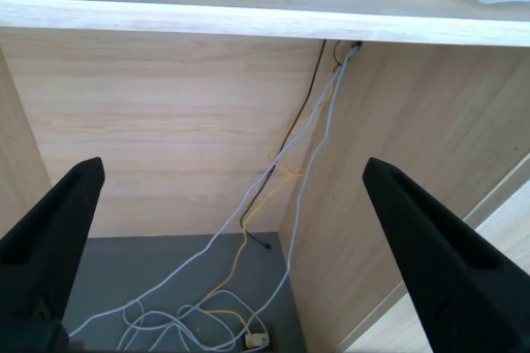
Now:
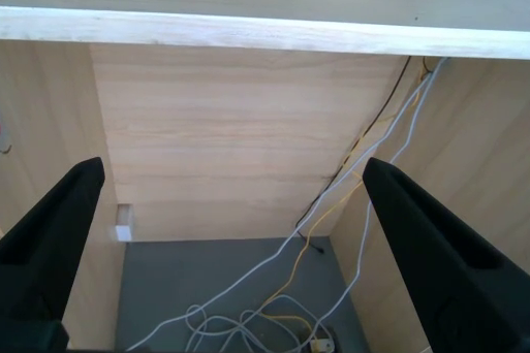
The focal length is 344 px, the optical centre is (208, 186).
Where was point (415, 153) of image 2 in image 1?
[333, 146]
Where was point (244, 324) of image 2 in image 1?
[180, 319]
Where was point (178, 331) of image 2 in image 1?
[113, 326]
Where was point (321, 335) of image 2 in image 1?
[258, 330]
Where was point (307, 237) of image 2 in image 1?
[255, 234]
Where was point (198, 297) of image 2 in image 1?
[138, 291]
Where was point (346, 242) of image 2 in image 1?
[289, 238]
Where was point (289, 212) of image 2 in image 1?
[232, 207]
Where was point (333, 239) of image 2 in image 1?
[280, 235]
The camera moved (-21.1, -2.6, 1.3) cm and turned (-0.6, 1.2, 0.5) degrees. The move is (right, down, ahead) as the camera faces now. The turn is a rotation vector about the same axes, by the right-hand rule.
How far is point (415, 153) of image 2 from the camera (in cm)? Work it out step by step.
Match in image 1: (333, 146)
Lens distortion: small
Without the rotation = (333, 146) rotated by (0.6, -1.2, -0.5) degrees = (325, 142)
Shift in x = 325 − 415 = -90 px
Pixels from centre = 325 − 208 = 117 px
Depth = (focal length × move right − pixels from centre × move ahead) ÷ shift = (344 × (-21.1) − 117 × 1.3) ÷ (-90) = (-7258.4 − 152.1) ÷ (-90) = -7410.5 ÷ (-90) = 82.3 cm
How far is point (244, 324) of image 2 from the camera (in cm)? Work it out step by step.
Match in image 1: (180, 319)
Lens distortion: small
Without the rotation = (180, 319) rotated by (0.6, -1.2, -0.5) degrees = (174, 315)
Shift in x = 174 − 244 = -70 px
Pixels from centre = 174 − 208 = -34 px
Depth = (focal length × move right − pixels from centre × move ahead) ÷ shift = (344 × (-21.1) − (-34) × 1.3) ÷ (-70) = (-7258.4 − (-44.2)) ÷ (-70) = -7214.2 ÷ (-70) = 103.1 cm
